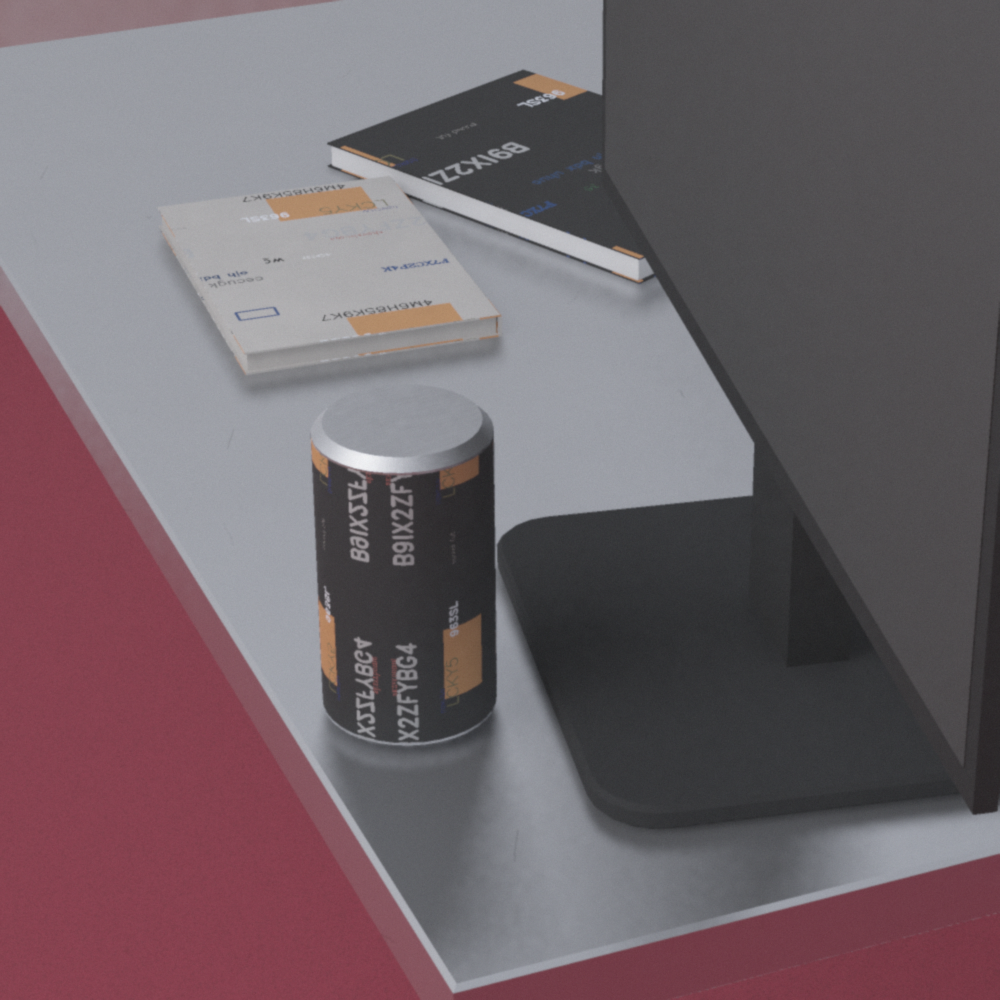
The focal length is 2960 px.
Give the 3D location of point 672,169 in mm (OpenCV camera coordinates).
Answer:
(69, -132, 1187)

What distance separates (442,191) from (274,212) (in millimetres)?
91

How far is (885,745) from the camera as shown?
1080mm

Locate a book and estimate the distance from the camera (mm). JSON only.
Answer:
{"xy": [325, 275], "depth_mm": 1447}

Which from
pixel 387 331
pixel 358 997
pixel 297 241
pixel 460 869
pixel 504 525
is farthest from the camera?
pixel 358 997

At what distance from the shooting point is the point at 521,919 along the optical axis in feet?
3.301

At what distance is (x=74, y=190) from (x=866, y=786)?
26.84 inches

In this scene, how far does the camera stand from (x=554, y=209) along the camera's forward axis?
4.955 feet

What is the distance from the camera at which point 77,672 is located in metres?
2.776

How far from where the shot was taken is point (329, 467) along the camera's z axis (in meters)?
1.052

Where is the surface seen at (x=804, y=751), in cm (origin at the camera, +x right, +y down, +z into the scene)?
(11.1, 9.1, 107.7)

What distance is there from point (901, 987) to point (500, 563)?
124.0 cm

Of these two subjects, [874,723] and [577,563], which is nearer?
[874,723]

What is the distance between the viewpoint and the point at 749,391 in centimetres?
110.2

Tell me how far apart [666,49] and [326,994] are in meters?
1.319

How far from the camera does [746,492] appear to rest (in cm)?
127.2

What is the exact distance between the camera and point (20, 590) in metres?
2.911
